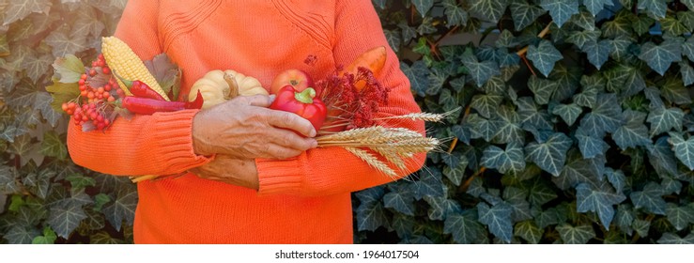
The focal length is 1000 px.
[request] Tell me the distance from the camera to the red chili pepper at [159, 104].
[reply] approximately 144 cm
[request] Tell me how far into the scene the corn cob sits, measured from the camera.
[reply] approximately 143 cm
[request] What's the camera depth reading for the wheat stalk at [421, 116]?
[reply] approximately 145 cm
[request] What's the camera depth reading for the red apple?
[reply] approximately 146 cm
[request] Checking: how far is the surface at [362, 115] from my camera right now?
[reply] approximately 143 cm
